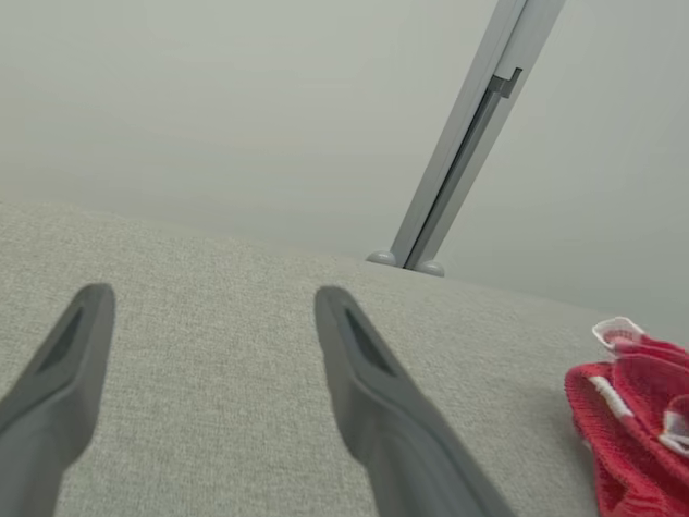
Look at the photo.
Compare the point at x=540, y=291 with the point at x=286, y=515: which one is closer to the camera? Answer: point at x=286, y=515
Calculate the distance from the point at x=21, y=172 to the point at x=335, y=128. (in metres) Answer: 0.409
Please identify which of the point at x=335, y=128 and the point at x=465, y=315 is nearest the camera. Answer: point at x=465, y=315
How far from the camera would you say the point at x=11, y=95 is, in metres? Answer: 0.582
Report the depth value at the point at x=21, y=172. (in metres) Answer: 0.628
Give me the depth of the point at x=437, y=118. (in metres) Answer: 0.688
